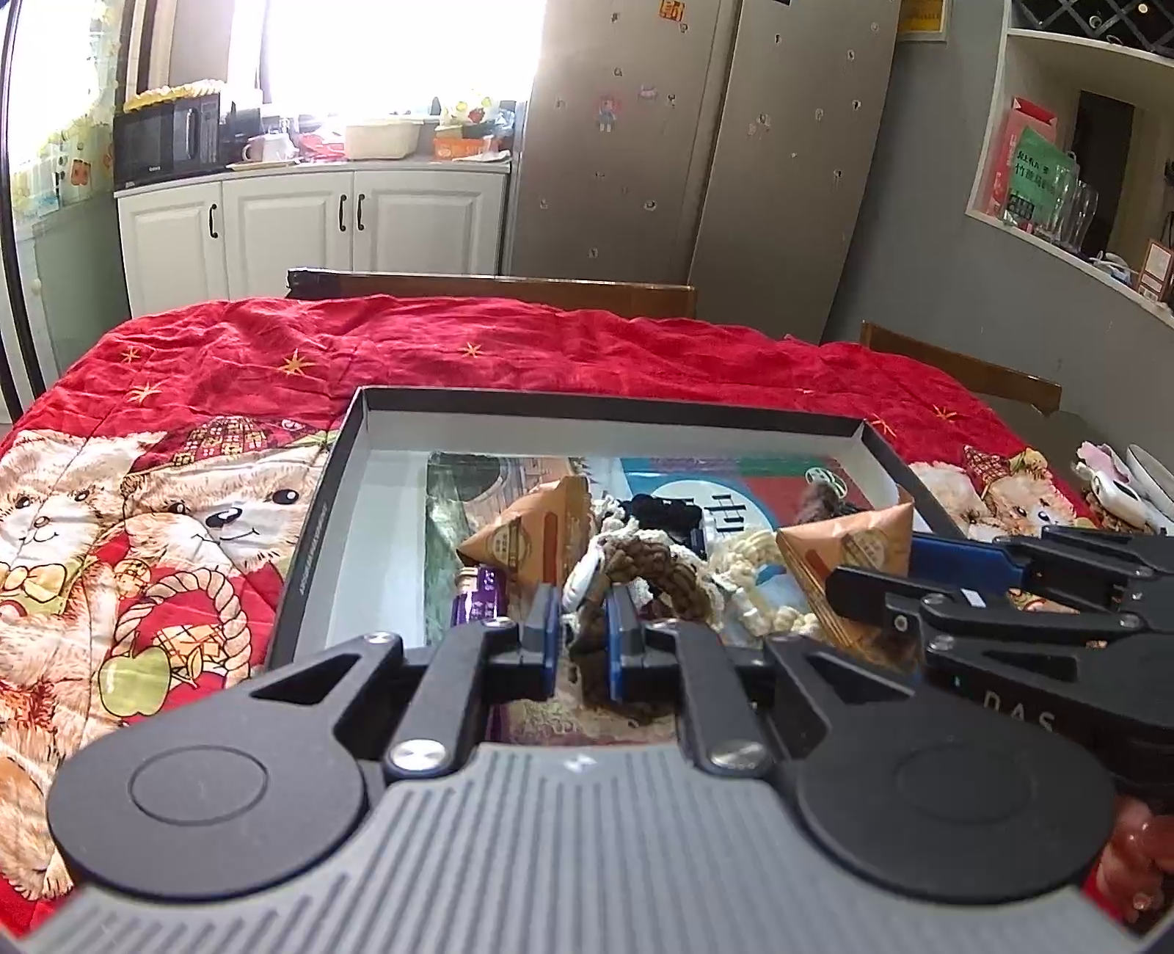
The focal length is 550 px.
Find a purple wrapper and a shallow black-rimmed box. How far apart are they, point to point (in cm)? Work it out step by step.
Purple wrapper: at (486, 601), depth: about 20.2 cm
Shallow black-rimmed box: at (356, 581), depth: about 21.6 cm
Gap across the image: about 6.0 cm
Depth gap = 21.6 - 20.2 = 1.4 cm
Total distance = sqrt(gap across the image^2 + depth gap^2) = sqrt(6.0^2 + 1.4^2) = 6.2 cm
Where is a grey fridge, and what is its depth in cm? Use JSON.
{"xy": [698, 144], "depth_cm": 110.4}
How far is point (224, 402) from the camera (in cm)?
30.6
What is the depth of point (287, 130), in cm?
135.4
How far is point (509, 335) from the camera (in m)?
0.422
